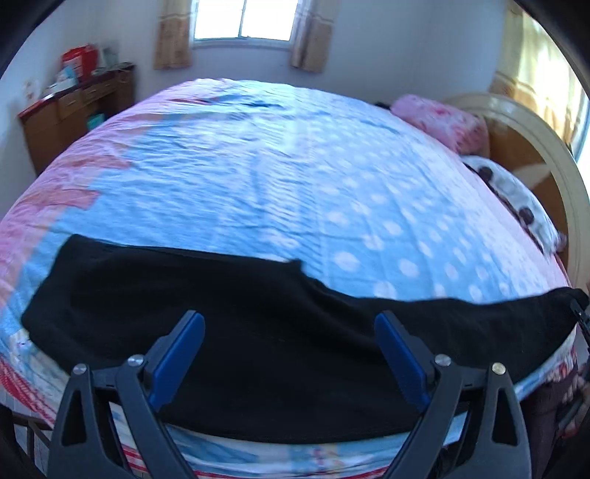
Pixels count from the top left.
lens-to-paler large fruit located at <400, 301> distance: not visible
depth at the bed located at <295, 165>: 15.7 inches
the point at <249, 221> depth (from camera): 11.1 inches
